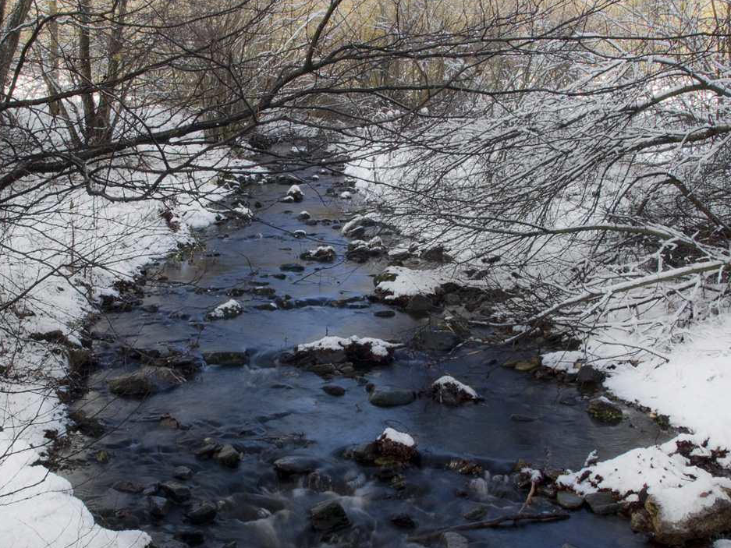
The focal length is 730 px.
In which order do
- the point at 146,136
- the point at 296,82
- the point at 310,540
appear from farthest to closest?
the point at 310,540 > the point at 296,82 > the point at 146,136

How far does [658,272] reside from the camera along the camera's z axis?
6900 millimetres

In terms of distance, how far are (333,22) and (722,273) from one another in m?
5.06

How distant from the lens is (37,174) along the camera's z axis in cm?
272

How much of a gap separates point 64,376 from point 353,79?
538 centimetres

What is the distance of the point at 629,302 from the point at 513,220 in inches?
67.8

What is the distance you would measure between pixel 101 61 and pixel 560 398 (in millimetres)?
5379

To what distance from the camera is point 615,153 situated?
24.3 ft

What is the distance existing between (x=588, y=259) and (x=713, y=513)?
3251 mm

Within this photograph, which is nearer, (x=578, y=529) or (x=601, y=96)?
(x=578, y=529)

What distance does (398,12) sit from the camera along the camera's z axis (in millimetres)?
2817

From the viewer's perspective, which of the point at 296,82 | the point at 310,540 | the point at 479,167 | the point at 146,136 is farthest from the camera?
the point at 479,167

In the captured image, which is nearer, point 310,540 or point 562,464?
point 310,540

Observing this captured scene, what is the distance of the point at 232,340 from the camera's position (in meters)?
8.74

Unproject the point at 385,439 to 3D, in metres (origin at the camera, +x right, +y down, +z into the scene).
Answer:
(0.16, 1.42, 6.30)

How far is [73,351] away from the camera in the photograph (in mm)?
7336

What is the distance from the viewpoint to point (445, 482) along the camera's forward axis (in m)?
6.05

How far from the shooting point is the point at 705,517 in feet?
16.9

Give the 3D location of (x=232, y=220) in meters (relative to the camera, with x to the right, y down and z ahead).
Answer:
(-2.64, -1.06, 14.24)

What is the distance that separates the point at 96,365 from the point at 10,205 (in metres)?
5.69

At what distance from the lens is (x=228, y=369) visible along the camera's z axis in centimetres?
795

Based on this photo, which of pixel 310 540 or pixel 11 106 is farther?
pixel 310 540

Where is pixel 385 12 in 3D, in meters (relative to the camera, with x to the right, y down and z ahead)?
(0.10, -1.36, 3.88)
